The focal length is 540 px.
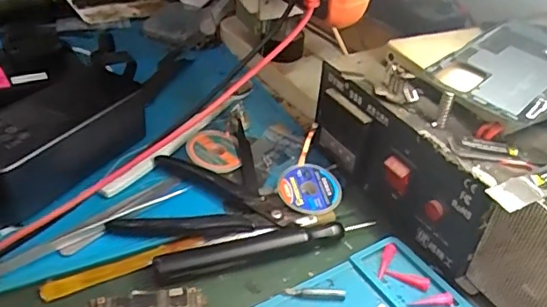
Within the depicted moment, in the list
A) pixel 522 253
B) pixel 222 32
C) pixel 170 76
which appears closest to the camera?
pixel 522 253

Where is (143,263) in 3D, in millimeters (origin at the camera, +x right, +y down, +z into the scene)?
(-80, 68, 344)

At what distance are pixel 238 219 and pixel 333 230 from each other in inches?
2.51

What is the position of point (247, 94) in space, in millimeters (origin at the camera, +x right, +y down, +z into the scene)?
(-23, -53, 489)

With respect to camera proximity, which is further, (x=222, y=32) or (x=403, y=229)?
(x=222, y=32)

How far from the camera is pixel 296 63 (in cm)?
52.5

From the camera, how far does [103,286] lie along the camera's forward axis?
1.089 ft

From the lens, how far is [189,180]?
0.40m

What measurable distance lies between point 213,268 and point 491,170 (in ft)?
0.57

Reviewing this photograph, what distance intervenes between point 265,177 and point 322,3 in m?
0.15

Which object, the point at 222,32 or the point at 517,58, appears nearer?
the point at 517,58

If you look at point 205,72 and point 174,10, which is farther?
point 174,10

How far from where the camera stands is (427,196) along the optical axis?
0.33m

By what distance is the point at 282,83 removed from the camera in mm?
505

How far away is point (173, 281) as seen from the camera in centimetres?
32.7

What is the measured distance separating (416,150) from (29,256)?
242 mm

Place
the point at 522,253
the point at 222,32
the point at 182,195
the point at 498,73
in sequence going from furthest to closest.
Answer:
the point at 222,32, the point at 182,195, the point at 498,73, the point at 522,253

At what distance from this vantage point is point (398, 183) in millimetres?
352

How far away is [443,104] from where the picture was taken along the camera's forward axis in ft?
1.06

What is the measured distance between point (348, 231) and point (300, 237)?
3.7 cm

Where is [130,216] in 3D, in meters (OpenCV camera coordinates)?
(-0.093, 0.041, 0.363)

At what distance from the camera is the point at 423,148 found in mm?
325

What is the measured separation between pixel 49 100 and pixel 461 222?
28.6 centimetres
